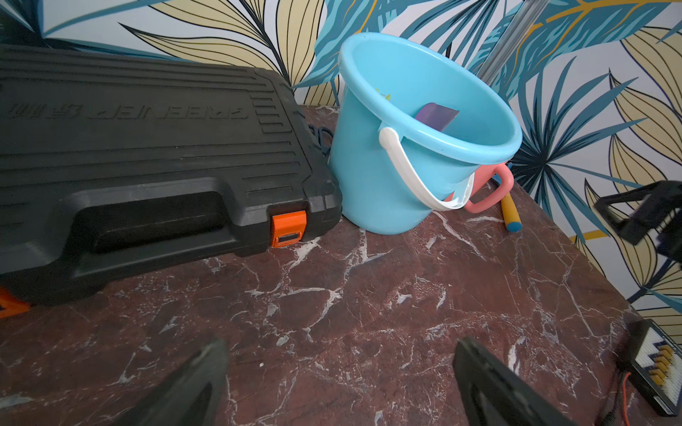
[INFO] Euclidean the surface at 401,73–the surface at 613,297 (cm): 55
[INFO] depth of the surface at 138,272 (cm): 21
[INFO] farther one between the surface at 401,73 and the surface at 595,169: surface at 595,169
[INFO] distance between the surface at 138,272 and the surface at 595,169 (cm): 80
[INFO] d(the surface at 283,360, the surface at 458,298) (cm): 25
[INFO] more distant of the surface at 613,297 / the surface at 458,298: surface at 613,297
[INFO] depth at the surface at 438,221 (cm): 42
